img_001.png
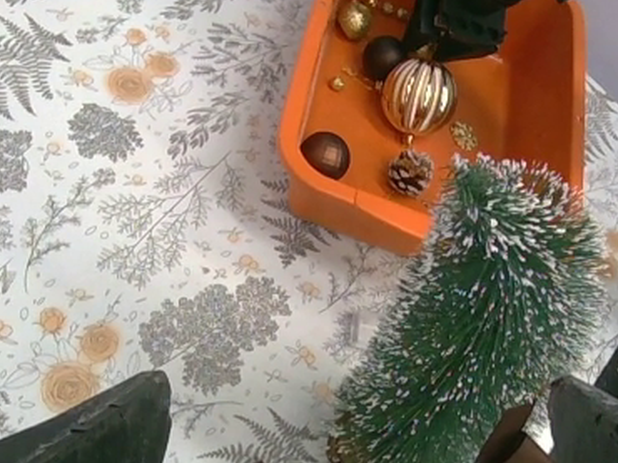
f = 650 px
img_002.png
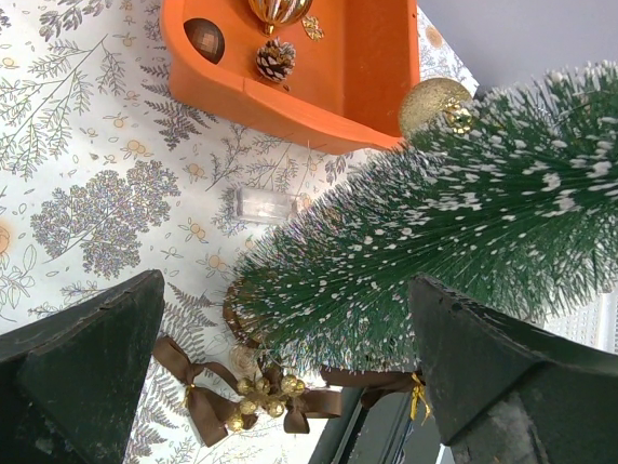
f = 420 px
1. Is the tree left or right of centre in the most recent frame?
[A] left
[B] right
[B] right
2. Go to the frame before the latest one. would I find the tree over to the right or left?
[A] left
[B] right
[B] right
